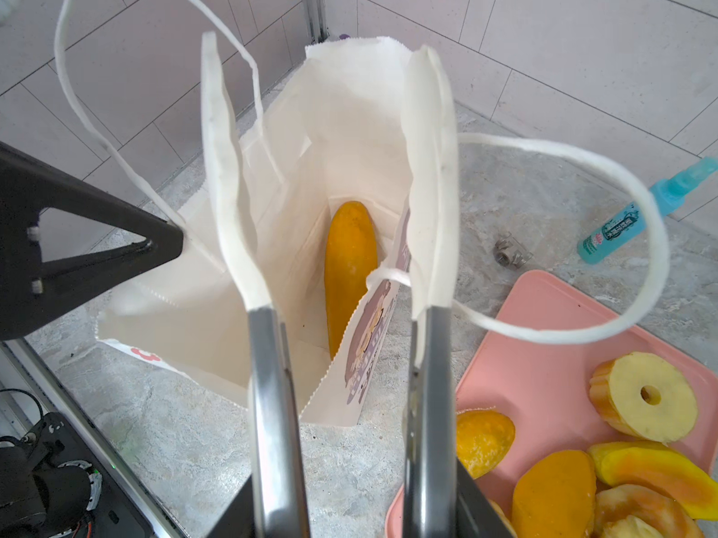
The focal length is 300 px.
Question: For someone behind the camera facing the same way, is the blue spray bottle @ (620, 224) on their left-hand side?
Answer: no

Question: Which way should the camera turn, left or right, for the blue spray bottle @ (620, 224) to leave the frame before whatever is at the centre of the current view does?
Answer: left

